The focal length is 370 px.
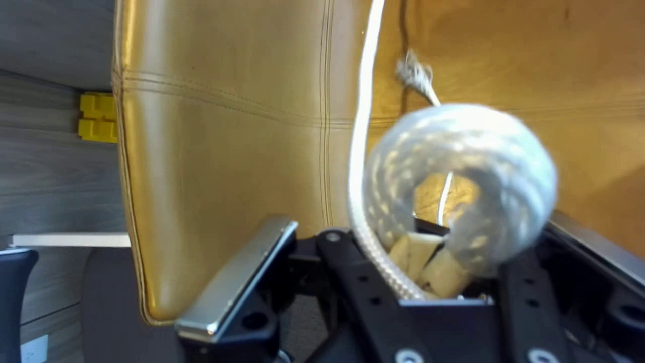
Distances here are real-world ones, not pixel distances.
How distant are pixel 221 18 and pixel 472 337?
0.319 metres

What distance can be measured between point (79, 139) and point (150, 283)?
1.158 meters

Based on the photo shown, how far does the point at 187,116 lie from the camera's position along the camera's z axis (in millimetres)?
292

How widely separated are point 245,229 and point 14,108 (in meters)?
1.039

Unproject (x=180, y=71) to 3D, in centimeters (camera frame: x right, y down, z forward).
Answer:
(-11.0, -8.6, 28.8)

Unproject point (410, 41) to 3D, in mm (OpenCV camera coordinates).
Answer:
(112, -178, 469)

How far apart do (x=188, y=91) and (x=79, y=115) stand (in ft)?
3.671

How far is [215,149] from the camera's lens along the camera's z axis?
12.65 inches

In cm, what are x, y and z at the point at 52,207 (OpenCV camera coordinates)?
(-82.1, 7.8, 112.9)

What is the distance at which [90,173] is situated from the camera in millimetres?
1237

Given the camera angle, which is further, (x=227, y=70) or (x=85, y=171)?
(x=85, y=171)

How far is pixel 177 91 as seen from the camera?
0.937 feet

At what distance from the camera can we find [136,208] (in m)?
0.261

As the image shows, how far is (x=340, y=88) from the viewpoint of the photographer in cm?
48.3

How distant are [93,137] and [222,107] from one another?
1.052 meters

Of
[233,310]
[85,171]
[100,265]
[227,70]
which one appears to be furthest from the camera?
[85,171]

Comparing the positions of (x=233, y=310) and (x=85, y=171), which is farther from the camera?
(x=85, y=171)

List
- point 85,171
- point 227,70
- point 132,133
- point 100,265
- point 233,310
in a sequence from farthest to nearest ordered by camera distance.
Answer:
point 85,171 → point 100,265 → point 227,70 → point 132,133 → point 233,310

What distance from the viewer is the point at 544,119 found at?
43.2cm

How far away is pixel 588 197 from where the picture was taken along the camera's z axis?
0.419 metres

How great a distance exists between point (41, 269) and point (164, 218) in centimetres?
115.0

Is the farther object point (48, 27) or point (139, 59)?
point (48, 27)

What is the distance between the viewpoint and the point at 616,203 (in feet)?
1.355
